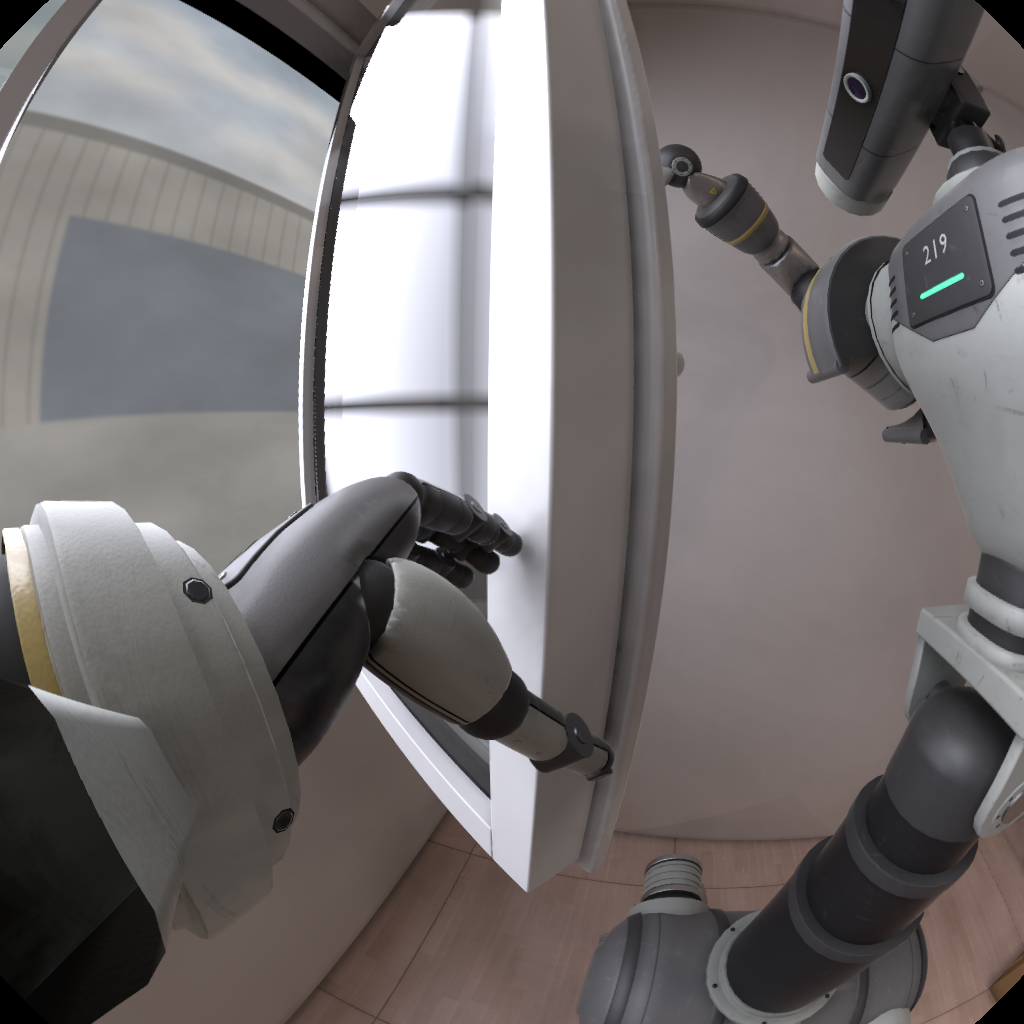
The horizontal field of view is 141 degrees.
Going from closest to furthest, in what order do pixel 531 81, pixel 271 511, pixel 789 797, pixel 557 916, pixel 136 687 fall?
pixel 136 687 < pixel 531 81 < pixel 557 916 < pixel 789 797 < pixel 271 511

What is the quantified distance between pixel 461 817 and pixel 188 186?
2.896m

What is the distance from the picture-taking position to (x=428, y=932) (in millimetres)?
651

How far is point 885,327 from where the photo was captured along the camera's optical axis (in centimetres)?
19.8

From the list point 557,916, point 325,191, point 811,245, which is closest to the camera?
point 325,191

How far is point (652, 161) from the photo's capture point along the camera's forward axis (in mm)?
162

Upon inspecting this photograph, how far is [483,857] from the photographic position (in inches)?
36.41

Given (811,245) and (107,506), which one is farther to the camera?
(811,245)

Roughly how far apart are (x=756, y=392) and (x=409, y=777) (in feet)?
3.956

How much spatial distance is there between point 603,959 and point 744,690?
0.694 metres

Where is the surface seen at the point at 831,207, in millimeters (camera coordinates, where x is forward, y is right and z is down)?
(558, 722, -688)

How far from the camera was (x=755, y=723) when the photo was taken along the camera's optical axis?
824 millimetres

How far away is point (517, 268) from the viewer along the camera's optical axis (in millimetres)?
169

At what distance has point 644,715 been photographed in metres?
0.918

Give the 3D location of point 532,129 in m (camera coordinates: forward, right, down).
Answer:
(0.145, 0.010, -0.191)

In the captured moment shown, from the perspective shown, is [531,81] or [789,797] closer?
[531,81]

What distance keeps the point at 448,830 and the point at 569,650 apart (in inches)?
49.69

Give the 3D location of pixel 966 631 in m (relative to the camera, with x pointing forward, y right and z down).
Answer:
(0.144, 0.294, 0.077)

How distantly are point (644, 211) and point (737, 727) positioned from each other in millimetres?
1088

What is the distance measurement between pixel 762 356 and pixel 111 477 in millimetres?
2508

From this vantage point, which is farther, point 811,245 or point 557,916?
point 557,916

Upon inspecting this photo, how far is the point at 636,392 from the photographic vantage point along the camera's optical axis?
0.640 ft

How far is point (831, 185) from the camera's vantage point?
22.0 centimetres
